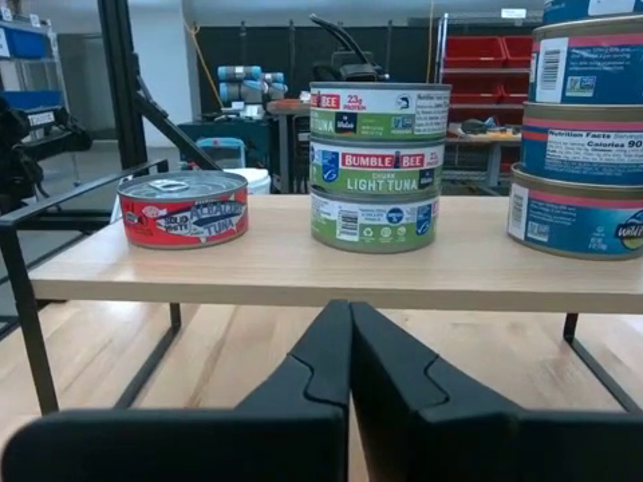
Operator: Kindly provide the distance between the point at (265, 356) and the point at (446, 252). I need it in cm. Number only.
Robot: 22.2
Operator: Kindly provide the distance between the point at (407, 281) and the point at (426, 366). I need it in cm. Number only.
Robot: 15.4
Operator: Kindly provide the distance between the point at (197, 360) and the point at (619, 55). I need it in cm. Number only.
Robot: 38.0
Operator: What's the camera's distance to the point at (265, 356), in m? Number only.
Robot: 0.410
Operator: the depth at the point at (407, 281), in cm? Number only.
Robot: 22.3
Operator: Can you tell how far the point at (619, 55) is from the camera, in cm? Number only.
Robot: 21.3
